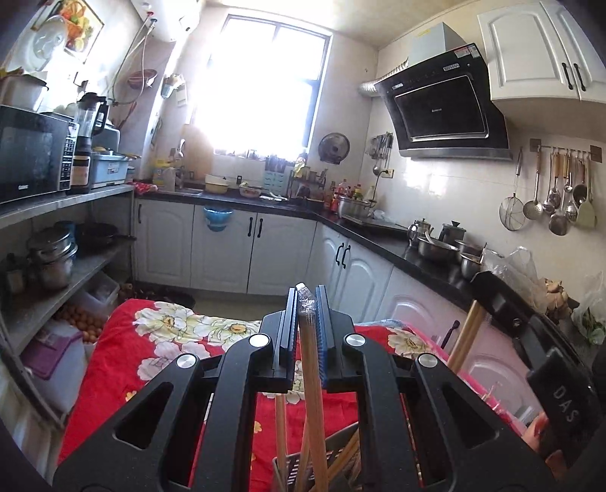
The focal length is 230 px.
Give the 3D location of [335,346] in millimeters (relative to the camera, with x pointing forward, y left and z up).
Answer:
(75, -11, -36)

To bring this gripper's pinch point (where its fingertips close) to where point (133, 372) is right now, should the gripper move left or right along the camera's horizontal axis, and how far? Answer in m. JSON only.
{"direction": "left", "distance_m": 0.278}

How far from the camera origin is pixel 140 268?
4.316 feet

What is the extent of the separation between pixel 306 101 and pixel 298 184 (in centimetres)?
85.8

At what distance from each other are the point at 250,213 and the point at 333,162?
1.017 m

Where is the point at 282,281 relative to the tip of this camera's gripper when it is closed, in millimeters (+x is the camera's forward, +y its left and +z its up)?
(1522, 145, -253)

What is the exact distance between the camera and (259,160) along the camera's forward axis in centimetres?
189.8

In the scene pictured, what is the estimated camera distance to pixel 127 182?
44.29 inches

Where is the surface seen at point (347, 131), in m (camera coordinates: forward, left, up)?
(2.020, -0.425, 1.049)

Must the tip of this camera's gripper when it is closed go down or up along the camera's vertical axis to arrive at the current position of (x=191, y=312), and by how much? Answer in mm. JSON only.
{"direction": "down", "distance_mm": 126}

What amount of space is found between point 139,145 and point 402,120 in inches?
74.46

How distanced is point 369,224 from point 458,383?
1.167 m

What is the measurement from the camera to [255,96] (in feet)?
5.938

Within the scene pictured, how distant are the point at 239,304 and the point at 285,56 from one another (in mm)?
2297

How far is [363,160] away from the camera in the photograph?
6.861ft

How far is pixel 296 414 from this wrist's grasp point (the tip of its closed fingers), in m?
0.281

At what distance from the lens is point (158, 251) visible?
133.0cm

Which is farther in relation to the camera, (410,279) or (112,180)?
(112,180)

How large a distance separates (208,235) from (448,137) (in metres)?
1.577

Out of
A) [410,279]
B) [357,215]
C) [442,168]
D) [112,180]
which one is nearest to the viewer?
[410,279]

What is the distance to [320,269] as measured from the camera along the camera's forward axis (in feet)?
4.880

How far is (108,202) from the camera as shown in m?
1.122

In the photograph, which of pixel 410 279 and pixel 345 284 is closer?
pixel 410 279

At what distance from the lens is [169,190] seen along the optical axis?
1423 mm

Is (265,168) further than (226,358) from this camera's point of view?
Yes

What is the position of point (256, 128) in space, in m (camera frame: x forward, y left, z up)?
(1.887, 0.408, 1.008)

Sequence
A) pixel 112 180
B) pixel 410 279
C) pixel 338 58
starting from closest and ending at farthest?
pixel 410 279 < pixel 112 180 < pixel 338 58
